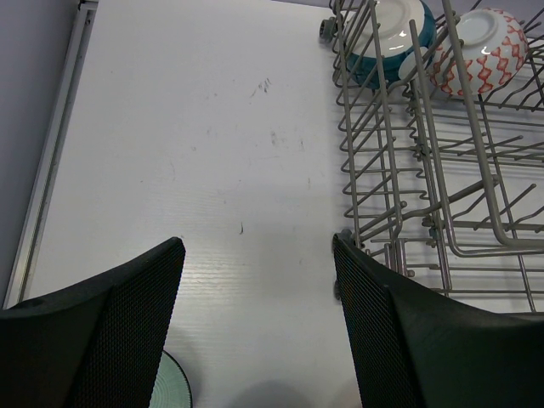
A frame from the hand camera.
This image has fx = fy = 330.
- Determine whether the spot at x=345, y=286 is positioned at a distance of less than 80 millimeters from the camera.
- nope
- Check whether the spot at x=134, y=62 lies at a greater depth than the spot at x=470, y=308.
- yep
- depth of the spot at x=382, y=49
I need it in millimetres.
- I'd estimate 381 millimeters.
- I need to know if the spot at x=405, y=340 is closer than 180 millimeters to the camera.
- yep
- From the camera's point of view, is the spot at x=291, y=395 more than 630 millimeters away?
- nope
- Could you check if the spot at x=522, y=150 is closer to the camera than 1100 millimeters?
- yep
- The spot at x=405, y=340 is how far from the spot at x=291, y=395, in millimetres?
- Looks like 325 millimeters.
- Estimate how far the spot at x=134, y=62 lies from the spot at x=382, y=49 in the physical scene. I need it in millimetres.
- 328 millimeters
